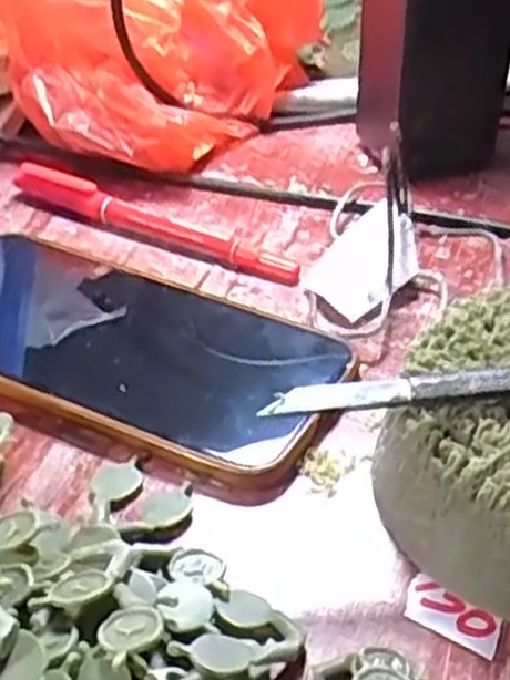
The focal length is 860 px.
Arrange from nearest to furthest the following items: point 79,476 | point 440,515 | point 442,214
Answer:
1. point 440,515
2. point 79,476
3. point 442,214

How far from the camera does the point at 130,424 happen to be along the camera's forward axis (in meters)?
0.278

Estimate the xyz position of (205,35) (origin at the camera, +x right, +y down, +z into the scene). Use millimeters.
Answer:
(-21, -138, 441)

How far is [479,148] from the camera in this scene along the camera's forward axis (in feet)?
1.387

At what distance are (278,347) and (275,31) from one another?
0.711 feet

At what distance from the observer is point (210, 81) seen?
0.459 m

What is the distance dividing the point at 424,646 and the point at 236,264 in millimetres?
191

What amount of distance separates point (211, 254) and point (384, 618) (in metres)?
0.188

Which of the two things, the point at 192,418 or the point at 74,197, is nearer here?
the point at 192,418

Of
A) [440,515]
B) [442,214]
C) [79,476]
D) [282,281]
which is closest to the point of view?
[440,515]

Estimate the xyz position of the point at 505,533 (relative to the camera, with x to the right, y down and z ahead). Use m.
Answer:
(0.064, 0.049, 0.211)

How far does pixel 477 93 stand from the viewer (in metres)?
0.411

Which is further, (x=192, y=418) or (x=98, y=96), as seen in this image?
(x=98, y=96)

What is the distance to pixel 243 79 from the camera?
452 mm

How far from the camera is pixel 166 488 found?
26.6cm

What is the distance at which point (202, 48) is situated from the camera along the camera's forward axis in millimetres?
447

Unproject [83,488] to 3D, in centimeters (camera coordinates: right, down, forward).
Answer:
(-5.3, 4.7, 26.8)

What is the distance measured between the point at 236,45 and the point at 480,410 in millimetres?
272

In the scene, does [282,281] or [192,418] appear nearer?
[192,418]

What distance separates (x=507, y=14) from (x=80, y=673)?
0.342 meters

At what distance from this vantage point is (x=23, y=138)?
1.441 ft

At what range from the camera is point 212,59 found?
0.450 meters

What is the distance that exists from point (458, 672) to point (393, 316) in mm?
157
